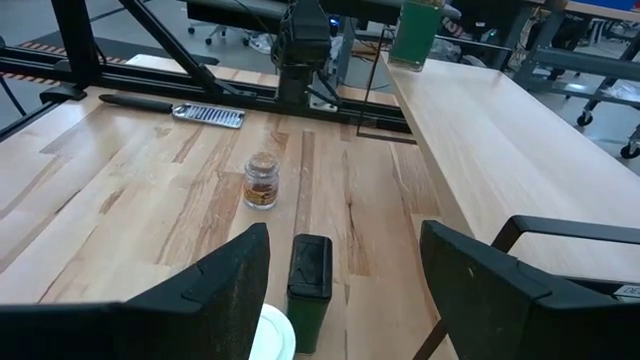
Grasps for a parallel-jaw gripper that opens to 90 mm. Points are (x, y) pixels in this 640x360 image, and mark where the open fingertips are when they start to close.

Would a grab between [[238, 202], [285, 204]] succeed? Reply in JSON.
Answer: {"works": false, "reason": "misses"}

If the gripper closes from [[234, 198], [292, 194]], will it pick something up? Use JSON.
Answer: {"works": false, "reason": "slips"}

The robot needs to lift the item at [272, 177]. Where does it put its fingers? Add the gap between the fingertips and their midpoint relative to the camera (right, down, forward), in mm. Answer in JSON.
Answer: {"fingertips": [[236, 181], [286, 184]], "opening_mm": 59, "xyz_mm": [-67, 3, 389]}

